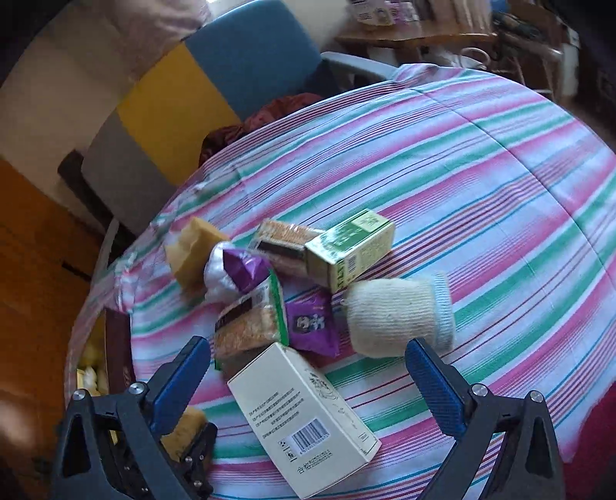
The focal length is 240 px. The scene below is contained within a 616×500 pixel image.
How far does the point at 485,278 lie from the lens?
0.152 meters

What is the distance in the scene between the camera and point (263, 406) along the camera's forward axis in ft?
0.424

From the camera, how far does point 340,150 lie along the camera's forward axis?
285 mm

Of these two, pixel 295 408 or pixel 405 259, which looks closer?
pixel 295 408

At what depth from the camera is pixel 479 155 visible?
0.650 ft

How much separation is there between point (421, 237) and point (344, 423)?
0.162 m

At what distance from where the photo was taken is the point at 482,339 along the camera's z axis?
0.134 m

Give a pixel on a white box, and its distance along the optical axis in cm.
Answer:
(304,419), 11.6 cm

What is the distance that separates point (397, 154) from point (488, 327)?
215mm

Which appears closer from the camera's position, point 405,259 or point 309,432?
point 309,432

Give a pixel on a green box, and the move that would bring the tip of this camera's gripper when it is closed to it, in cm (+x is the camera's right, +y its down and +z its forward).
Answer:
(350,246), offset (3.0, -5.2, 3.3)

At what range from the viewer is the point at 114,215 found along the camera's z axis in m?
0.837

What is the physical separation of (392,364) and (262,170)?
1.020ft

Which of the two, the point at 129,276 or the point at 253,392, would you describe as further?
the point at 129,276

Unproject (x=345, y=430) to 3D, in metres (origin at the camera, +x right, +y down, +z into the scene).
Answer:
(0.021, 0.088, 0.107)

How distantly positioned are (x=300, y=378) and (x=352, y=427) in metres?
0.046

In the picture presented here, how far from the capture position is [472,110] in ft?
0.754

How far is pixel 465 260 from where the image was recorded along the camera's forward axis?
166 mm

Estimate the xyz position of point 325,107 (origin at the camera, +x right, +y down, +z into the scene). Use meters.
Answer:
(0.033, -0.292, 0.352)
